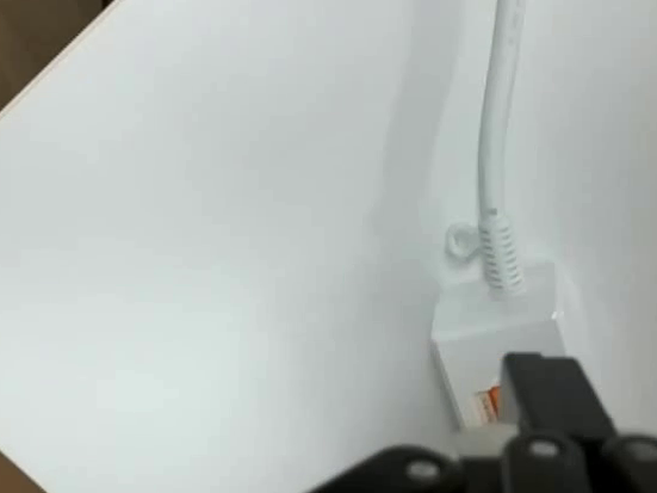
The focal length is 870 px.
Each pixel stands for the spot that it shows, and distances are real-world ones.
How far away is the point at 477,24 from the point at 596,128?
0.188 feet

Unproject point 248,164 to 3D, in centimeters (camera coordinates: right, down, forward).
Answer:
(-3.0, -3.1, 34.0)

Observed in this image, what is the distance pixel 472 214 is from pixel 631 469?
0.717 feet

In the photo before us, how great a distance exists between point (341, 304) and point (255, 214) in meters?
0.051

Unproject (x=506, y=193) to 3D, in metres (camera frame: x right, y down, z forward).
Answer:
(0.068, -0.020, 0.331)

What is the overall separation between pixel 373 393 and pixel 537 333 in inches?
3.34

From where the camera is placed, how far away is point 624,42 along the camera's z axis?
0.301 metres

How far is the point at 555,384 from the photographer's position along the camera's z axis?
150mm

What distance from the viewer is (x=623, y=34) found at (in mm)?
300

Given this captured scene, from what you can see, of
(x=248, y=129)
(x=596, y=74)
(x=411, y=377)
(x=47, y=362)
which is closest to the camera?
(x=596, y=74)

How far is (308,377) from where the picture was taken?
37.7cm

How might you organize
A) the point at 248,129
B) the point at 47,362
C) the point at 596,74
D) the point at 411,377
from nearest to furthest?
the point at 596,74
the point at 248,129
the point at 411,377
the point at 47,362

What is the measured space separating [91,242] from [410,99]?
0.475ft

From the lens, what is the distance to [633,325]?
13.53 inches

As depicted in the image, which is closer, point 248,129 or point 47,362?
point 248,129

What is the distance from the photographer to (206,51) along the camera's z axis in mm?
324

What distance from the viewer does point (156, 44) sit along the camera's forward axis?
1.069ft

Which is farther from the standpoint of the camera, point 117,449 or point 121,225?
point 117,449

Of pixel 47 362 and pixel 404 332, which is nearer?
pixel 404 332

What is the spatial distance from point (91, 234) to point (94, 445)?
0.367 ft

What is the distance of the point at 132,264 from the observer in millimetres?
368

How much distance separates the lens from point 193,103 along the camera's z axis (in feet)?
1.092

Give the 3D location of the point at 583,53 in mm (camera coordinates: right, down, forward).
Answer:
(89, -67, 305)
